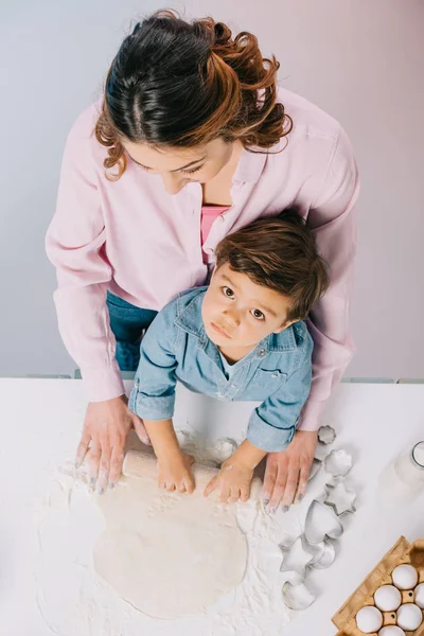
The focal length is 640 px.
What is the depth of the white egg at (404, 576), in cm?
86.3
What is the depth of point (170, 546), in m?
0.946
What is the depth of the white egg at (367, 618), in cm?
84.3
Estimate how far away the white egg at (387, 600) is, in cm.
85.2
